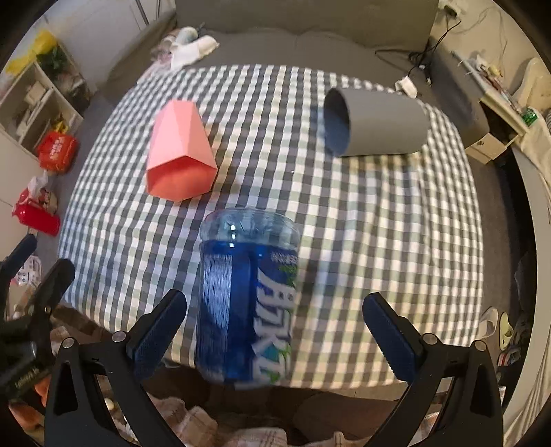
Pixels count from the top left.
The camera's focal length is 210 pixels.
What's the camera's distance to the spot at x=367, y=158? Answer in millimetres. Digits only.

192

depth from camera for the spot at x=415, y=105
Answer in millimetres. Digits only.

144

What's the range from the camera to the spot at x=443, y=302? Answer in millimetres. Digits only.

150

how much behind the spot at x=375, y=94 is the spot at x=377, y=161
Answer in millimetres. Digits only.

50

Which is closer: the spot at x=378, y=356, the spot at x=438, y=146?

spot at x=378, y=356

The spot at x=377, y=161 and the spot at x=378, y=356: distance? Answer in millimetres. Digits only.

186

